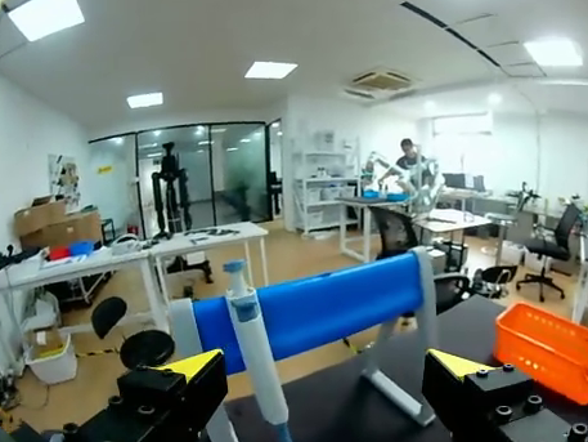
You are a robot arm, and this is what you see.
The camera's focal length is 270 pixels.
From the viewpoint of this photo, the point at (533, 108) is 3.07 m away.
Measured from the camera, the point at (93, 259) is 1.37 m away.
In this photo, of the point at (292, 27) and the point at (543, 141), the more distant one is the point at (543, 141).
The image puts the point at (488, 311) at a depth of 0.59 m.
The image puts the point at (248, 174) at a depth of 5.78 m.
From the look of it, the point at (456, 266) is 2.38 m from the camera.
